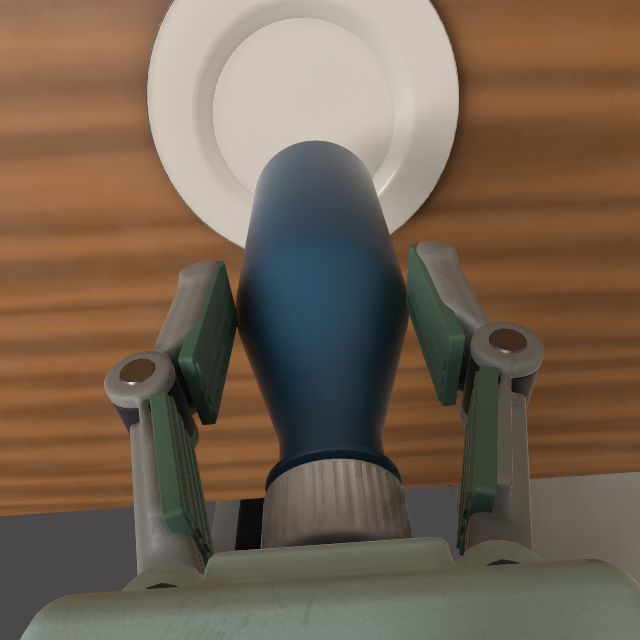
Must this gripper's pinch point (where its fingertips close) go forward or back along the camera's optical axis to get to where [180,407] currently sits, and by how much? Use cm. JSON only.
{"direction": "back", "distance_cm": 3.0}

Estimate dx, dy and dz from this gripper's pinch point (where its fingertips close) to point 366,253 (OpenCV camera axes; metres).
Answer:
(0.014, -0.017, 0.004)

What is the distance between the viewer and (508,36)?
31.0 cm

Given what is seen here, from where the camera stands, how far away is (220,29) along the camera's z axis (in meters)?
0.292

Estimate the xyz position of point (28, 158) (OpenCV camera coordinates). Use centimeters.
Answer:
(-22.3, -12.4, 35.1)

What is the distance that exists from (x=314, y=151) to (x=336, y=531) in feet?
0.528

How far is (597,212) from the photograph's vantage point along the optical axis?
394 mm

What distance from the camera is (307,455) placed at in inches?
3.86

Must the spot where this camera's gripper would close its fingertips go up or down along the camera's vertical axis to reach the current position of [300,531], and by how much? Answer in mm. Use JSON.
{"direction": "down", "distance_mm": 43}

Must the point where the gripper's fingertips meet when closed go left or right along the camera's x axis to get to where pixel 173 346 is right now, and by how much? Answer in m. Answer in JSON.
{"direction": "left", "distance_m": 0.035}

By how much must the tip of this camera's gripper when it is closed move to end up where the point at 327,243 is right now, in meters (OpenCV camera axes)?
(0.002, -0.019, 0.002)

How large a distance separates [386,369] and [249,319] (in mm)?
44

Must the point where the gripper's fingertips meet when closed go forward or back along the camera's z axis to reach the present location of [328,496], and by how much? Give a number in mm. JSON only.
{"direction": "back", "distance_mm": 47}

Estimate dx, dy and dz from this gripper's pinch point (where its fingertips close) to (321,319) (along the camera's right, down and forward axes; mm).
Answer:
(0, 4, -13)

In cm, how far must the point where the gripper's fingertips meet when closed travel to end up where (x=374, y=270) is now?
2.0

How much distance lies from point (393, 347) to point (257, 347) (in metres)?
0.039

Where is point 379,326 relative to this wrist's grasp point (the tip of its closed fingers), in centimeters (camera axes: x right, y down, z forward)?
(1.7, 0.6, -0.8)

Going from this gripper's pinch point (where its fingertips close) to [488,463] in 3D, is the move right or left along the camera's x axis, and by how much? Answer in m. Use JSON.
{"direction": "right", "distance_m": 0.028}

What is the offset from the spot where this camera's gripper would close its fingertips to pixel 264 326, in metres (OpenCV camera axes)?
(-0.016, 0.006, -0.005)

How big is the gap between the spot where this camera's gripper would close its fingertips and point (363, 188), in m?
0.071
